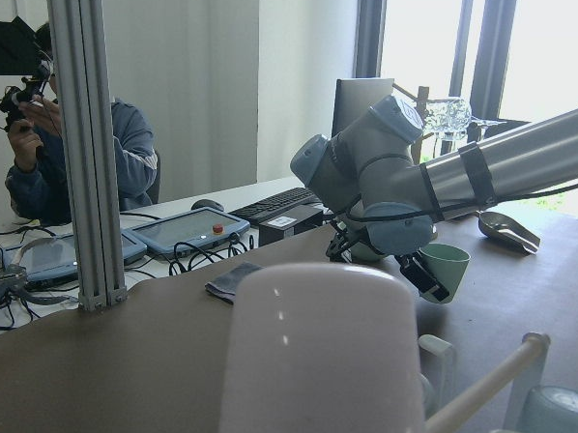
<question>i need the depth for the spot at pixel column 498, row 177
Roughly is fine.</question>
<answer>0.51 meters</answer>
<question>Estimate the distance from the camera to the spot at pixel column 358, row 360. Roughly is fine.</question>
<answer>0.08 meters</answer>
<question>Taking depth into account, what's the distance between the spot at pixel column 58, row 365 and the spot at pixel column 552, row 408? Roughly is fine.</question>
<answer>0.54 meters</answer>
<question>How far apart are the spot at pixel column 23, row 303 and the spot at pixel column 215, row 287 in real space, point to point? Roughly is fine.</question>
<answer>0.43 meters</answer>
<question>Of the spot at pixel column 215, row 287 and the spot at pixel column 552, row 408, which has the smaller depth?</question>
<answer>the spot at pixel column 552, row 408</answer>
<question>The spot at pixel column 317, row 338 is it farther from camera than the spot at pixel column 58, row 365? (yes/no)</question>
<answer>no</answer>
